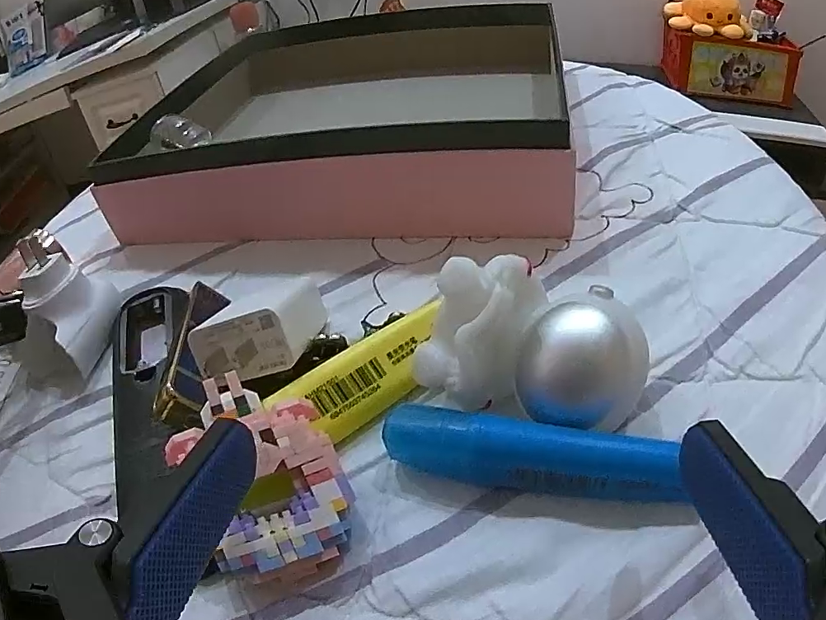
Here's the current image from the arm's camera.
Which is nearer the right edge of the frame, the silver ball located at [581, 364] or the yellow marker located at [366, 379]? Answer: The silver ball.
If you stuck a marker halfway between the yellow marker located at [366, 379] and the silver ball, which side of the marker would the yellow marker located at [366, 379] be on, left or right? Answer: Left.
